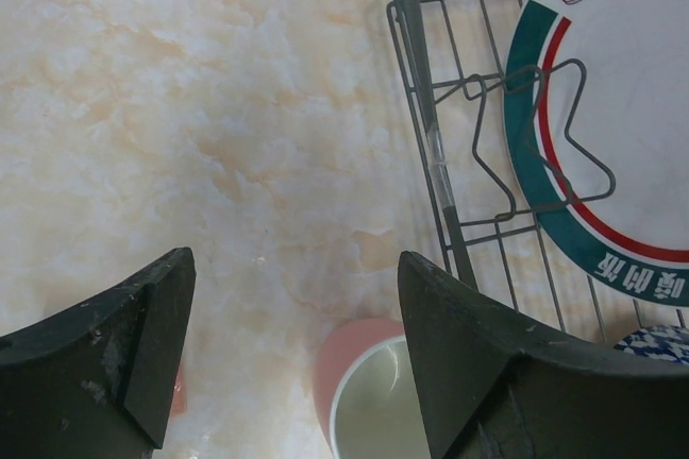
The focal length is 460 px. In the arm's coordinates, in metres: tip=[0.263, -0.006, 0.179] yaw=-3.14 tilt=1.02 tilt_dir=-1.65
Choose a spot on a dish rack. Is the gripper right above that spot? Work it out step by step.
Dish rack: at (455, 95)
Going straight down, the gripper lands at: (259, 266)
Gap right in the picture ≈ 0.141 m
Gap up in the picture ≈ 0.127 m
Picture right, in the arm's axes = (cos(yaw), sin(yaw)) = (cos(-3.14), sin(-3.14)) = (-1.000, -0.002)
Picture up, in the arm's axes = (-sin(yaw), cos(yaw)) = (0.002, -1.000)
Move = gap right * picture right + gap up * picture up = 0.141 * (-1.000, -0.002) + 0.127 * (0.002, -1.000) = (-0.141, -0.127) m
New position = tip + move = (0.263, -0.006) + (-0.141, -0.127) = (0.122, -0.133) m
Length of the move = sqrt((-0.141)^2 + (-0.127)^2) = 0.190 m
Lined up (within 0.02 m)? 0.190 >= 0.02, so no
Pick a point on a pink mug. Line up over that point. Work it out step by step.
Pink mug: at (365, 389)
Going straight down, the gripper lands at: (259, 266)
Gap right in the picture ≈ 0.072 m
Gap up in the picture ≈ -0.081 m
Picture right, in the arm's axes = (cos(yaw), sin(yaw)) = (cos(-3.14), sin(-3.14)) = (-1.000, -0.002)
Picture up, in the arm's axes = (-sin(yaw), cos(yaw)) = (0.002, -1.000)
Move = gap right * picture right + gap up * picture up = 0.072 * (-1.000, -0.002) + (-0.081) * (0.002, -1.000) = (-0.072, 0.081) m
New position = tip + move = (0.263, -0.006) + (-0.072, 0.081) = (0.191, 0.075) m
Length of the move = sqrt((-0.072)^2 + 0.081^2) = 0.108 m
Lined up already (within 0.02 m)? 0.108 >= 0.02, so no
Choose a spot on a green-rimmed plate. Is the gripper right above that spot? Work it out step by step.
Green-rimmed plate: at (631, 7)
Going straight down, the gripper lands at: (259, 266)
Gap right in the picture ≈ 0.192 m
Gap up in the picture ≈ 0.140 m
Picture right, in the arm's axes = (cos(yaw), sin(yaw)) = (cos(-3.14), sin(-3.14)) = (-1.000, -0.002)
Picture up, in the arm's axes = (-sin(yaw), cos(yaw)) = (0.002, -1.000)
Move = gap right * picture right + gap up * picture up = 0.192 * (-1.000, -0.002) + 0.140 * (0.002, -1.000) = (-0.192, -0.140) m
New position = tip + move = (0.263, -0.006) + (-0.192, -0.140) = (0.071, -0.146) m
Length of the move = sqrt((-0.192)^2 + (-0.140)^2) = 0.238 m
Lined up (within 0.02 m)? 0.238 >= 0.02, so no
